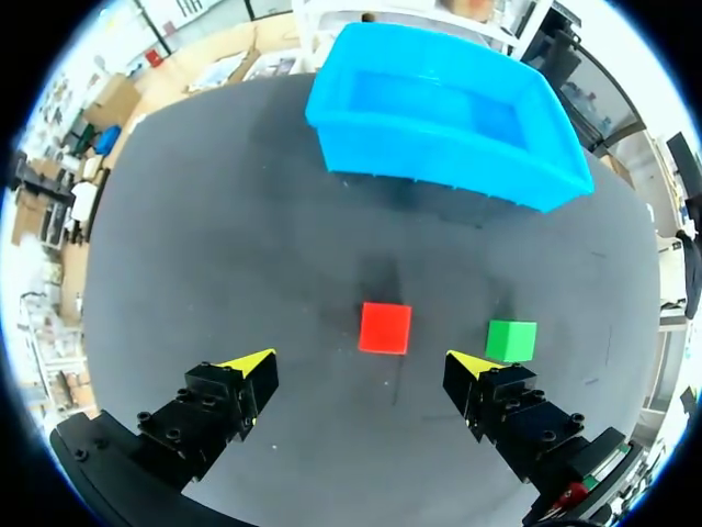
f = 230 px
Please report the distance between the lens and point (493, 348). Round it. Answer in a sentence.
From the lens, point (493, 348) is about 15 centimeters away.
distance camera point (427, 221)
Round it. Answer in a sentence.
From where the picture was taken, point (427, 221) is about 17 centimeters away.
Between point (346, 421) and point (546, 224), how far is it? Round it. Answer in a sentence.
The distance from point (546, 224) to point (346, 421) is 26 centimeters.
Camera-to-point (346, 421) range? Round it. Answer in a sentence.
From the lens, point (346, 421) is about 15 centimeters away.
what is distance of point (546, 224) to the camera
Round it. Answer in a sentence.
From the lens, point (546, 224) is about 18 centimeters away.
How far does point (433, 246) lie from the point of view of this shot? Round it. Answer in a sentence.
The distance from the camera to point (433, 246) comes out to 17 centimeters.
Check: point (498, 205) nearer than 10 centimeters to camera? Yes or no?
no
